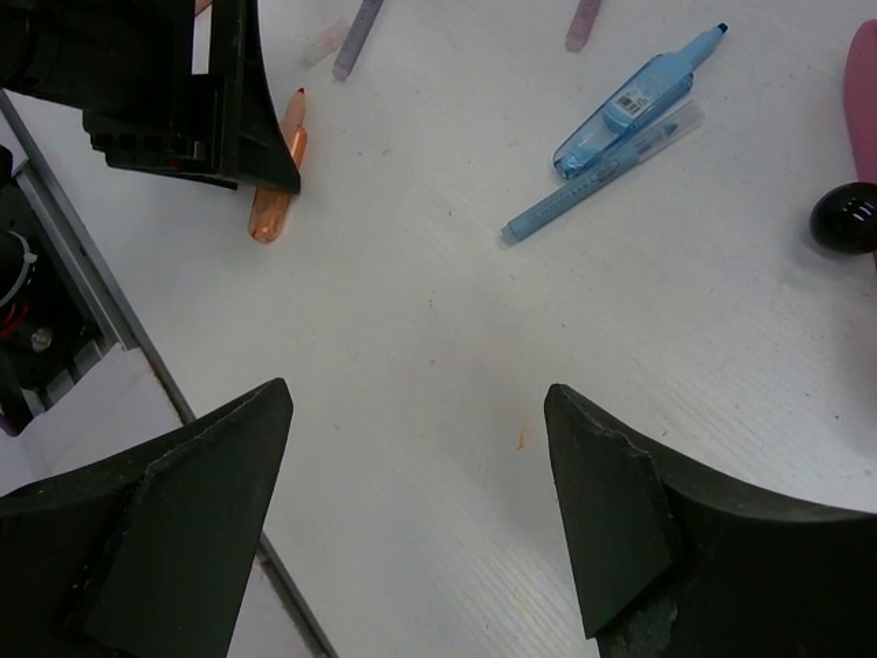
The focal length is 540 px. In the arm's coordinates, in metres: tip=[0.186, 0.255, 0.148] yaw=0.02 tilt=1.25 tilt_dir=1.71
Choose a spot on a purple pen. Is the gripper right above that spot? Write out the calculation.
Purple pen: at (583, 23)
Spot straight below the gripper: (512, 454)
Offset right in the picture ≈ 0.056 m
Offset up in the picture ≈ 0.248 m
Picture right, in the arm's axes = (cos(yaw), sin(yaw)) = (cos(0.02), sin(0.02)) = (1.000, 0.020)
Picture up, in the arm's axes = (-sin(yaw), cos(yaw)) = (-0.020, 1.000)
Move = offset right * picture right + offset up * picture up = 0.056 * (1.000, 0.020) + 0.248 * (-0.020, 1.000) = (0.051, 0.249) m
Goal = tip + move = (0.186, 0.255) + (0.051, 0.249) = (0.237, 0.504) m
Length of the move = sqrt(0.051^2 + 0.249^2) = 0.254 m
Lined up (within 0.02 m)? 0.254 >= 0.02, so no
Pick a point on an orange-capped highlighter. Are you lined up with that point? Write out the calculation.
Orange-capped highlighter: at (272, 202)
Spot straight below the gripper: (512, 454)
Offset right in the picture ≈ -0.149 m
Offset up in the picture ≈ 0.164 m
Picture right, in the arm's axes = (cos(yaw), sin(yaw)) = (cos(0.02), sin(0.02)) = (1.000, 0.020)
Picture up, in the arm's axes = (-sin(yaw), cos(yaw)) = (-0.020, 1.000)
Move = offset right * picture right + offset up * picture up = -0.149 * (1.000, 0.020) + 0.164 * (-0.020, 1.000) = (-0.152, 0.161) m
Goal = tip + move = (0.186, 0.255) + (-0.152, 0.161) = (0.034, 0.416) m
Length of the move = sqrt((-0.152)^2 + 0.161^2) = 0.221 m
Lined up (within 0.02 m)? 0.221 >= 0.02, so no
